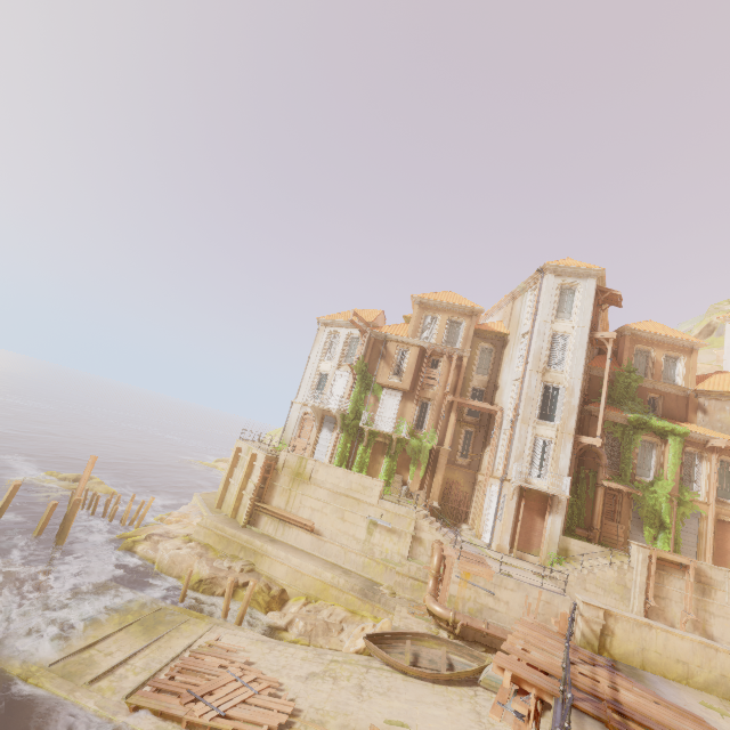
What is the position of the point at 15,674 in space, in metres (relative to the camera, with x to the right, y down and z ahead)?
(-11.73, 10.39, 12.24)

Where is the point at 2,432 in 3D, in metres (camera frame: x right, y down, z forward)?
(-49.55, 9.29, 49.94)

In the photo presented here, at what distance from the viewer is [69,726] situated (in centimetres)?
1145

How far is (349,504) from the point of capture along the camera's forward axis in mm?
24141

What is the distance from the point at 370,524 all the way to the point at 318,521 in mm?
3616

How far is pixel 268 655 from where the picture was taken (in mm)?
15930

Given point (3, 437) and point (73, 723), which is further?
point (3, 437)

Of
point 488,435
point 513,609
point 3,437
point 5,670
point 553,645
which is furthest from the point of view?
point 3,437

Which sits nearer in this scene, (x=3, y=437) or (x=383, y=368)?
(x=383, y=368)

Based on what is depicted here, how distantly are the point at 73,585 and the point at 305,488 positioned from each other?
1336cm

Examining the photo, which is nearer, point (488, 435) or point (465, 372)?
point (488, 435)

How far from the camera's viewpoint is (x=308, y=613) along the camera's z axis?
65.8ft

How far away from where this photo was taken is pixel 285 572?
22.1 meters

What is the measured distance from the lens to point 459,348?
30656 mm

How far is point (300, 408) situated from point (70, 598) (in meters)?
19.4

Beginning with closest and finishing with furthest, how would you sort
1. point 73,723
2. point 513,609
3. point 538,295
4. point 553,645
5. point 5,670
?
point 553,645
point 73,723
point 5,670
point 513,609
point 538,295

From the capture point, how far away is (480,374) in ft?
106

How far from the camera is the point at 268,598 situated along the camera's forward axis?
20641 mm

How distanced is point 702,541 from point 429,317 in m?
24.4

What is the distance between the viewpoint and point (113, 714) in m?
11.6

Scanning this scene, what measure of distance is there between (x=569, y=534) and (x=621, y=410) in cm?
1016

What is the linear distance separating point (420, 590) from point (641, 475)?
17821mm

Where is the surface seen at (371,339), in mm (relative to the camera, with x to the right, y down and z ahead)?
(558, -2283, 32469)
